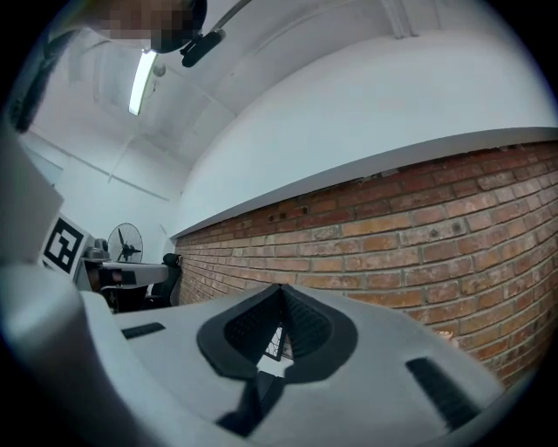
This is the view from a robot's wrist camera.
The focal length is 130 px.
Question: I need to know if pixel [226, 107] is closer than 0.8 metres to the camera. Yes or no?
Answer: no

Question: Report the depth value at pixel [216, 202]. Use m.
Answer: Roughly 0.880 metres.

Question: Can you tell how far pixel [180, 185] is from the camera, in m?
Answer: Its depth is about 2.382 metres.

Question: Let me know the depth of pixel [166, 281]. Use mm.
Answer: About 1242 millimetres from the camera.

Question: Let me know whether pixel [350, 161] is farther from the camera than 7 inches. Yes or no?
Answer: yes

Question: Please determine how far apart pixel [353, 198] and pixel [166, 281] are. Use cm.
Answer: It's about 205.1 centimetres.

